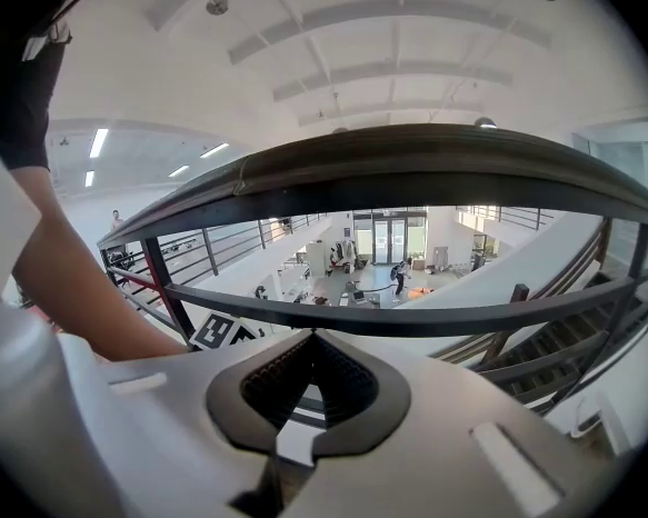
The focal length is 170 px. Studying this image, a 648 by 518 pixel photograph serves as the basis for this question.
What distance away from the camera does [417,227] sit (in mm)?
5619

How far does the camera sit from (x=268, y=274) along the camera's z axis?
2414mm

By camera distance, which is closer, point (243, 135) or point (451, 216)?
point (243, 135)

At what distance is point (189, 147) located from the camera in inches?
116.32

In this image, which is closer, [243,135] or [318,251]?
[243,135]

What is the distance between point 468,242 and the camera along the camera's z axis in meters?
5.073

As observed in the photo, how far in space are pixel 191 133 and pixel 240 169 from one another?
6.861 feet

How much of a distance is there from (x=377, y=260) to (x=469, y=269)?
359.2 centimetres

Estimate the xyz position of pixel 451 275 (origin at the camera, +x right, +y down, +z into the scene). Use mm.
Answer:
(4459, 584, 5119)

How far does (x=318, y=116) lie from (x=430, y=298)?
412.0 cm

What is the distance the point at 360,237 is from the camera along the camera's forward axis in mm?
6219

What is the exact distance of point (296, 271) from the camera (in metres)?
4.048

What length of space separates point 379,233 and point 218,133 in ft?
18.479

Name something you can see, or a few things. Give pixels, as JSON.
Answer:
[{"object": "thinner dark bar", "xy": [429, 317]}, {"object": "handrail", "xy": [407, 166]}]

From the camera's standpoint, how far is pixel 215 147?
2959 mm

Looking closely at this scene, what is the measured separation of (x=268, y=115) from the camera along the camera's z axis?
229.5 centimetres

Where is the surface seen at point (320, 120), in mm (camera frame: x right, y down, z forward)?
(-51, -3178, 3205)

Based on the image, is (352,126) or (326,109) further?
(352,126)
